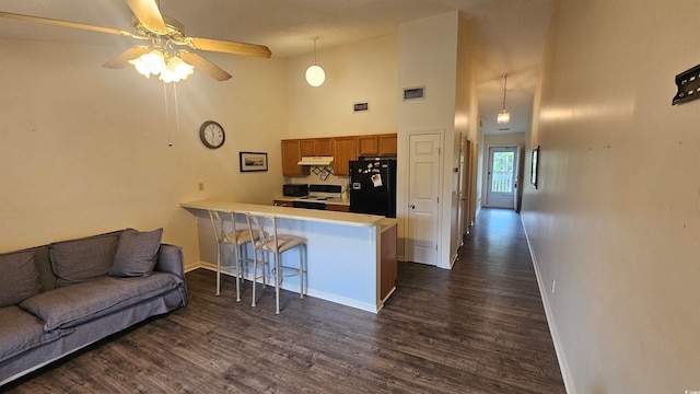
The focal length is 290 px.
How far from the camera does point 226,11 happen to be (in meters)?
3.21

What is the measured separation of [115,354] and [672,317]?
3.44 metres

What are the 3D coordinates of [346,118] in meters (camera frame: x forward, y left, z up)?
(5.36, 0.07, 1.43)

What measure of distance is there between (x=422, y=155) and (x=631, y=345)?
3.25 m

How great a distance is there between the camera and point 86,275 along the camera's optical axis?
2.87m

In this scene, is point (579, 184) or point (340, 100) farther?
point (340, 100)

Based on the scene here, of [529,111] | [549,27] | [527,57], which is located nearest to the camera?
[549,27]

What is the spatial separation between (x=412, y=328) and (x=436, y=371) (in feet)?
1.80

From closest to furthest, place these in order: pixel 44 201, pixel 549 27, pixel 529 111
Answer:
pixel 44 201
pixel 549 27
pixel 529 111

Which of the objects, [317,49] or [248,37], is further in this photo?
[317,49]

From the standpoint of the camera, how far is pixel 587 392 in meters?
1.61

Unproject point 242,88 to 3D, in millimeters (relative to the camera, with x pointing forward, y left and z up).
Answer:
(4938, 1811, 1829)

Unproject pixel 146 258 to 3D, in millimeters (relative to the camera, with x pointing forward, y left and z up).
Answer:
(2957, 2053, -622)

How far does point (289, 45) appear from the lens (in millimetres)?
4746

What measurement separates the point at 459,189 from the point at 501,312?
86.6 inches

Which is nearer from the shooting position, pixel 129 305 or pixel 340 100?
pixel 129 305

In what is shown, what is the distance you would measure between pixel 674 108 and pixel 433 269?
3497 mm

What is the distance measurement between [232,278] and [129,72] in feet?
9.31

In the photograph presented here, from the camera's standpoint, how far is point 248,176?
518cm

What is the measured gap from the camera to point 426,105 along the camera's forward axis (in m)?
4.03

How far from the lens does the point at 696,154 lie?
825mm

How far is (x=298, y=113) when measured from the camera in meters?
5.82

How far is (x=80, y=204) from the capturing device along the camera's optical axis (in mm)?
3201
